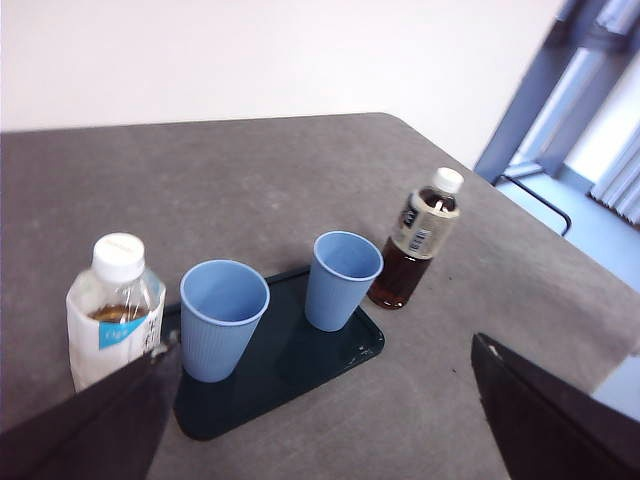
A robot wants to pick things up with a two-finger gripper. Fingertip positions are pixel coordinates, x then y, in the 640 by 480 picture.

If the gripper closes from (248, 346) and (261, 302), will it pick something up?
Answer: No

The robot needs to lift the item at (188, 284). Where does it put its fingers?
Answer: [[173, 306], [267, 312]]

